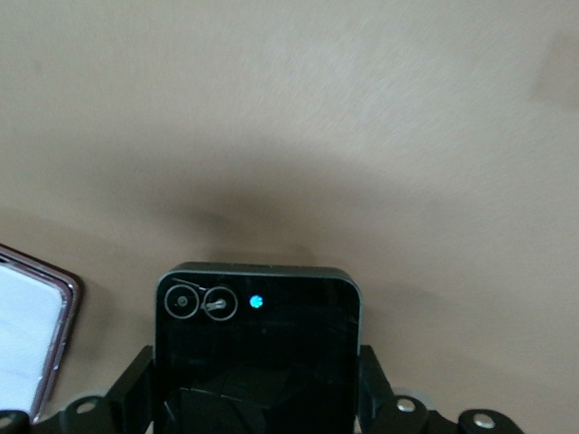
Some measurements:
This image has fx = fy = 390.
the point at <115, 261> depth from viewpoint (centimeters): 19.3
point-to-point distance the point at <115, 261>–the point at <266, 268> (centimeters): 9.6
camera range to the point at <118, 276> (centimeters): 19.4
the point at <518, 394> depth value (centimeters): 19.9
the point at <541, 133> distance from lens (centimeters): 17.2
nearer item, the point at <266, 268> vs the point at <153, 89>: point at <266, 268>
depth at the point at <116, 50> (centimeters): 17.1
